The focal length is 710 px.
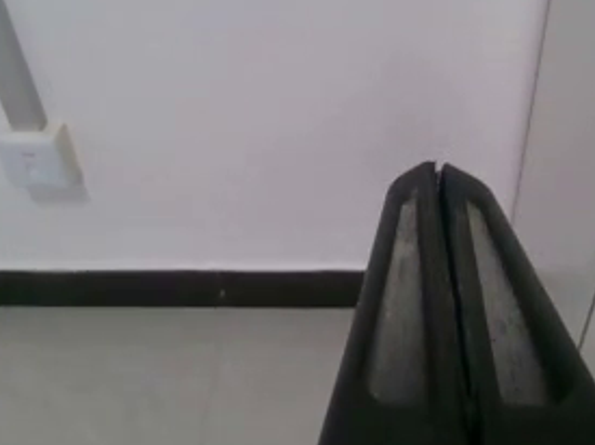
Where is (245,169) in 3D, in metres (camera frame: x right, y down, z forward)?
(-0.062, -0.064, 0.870)

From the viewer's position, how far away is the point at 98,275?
3.237 ft

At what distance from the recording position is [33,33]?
776mm

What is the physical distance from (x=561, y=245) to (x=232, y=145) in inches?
15.81

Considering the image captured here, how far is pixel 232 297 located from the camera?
997mm

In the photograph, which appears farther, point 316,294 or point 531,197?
point 316,294

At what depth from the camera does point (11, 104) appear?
815mm

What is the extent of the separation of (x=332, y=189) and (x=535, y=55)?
11.55 inches

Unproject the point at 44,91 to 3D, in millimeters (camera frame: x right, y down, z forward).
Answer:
(-282, -147, 820)

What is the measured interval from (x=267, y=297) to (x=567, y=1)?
1.844 ft

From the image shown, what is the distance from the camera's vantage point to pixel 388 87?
0.79 meters

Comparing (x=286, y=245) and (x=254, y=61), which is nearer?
(x=254, y=61)

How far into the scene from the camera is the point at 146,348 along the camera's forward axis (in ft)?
3.21

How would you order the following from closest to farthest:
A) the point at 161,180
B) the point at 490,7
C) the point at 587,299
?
1. the point at 587,299
2. the point at 490,7
3. the point at 161,180

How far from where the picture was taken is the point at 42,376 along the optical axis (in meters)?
0.96

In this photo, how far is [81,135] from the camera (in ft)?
2.81

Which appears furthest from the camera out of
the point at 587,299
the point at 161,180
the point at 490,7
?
the point at 161,180

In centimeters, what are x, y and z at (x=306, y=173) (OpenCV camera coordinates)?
(1.2, -5.9, 86.9)

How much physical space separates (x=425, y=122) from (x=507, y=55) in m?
0.12

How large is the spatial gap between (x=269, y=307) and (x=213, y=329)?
8.3 centimetres

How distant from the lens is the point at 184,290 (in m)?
0.99

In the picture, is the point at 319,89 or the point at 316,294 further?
the point at 316,294

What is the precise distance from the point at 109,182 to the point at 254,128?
7.90 inches
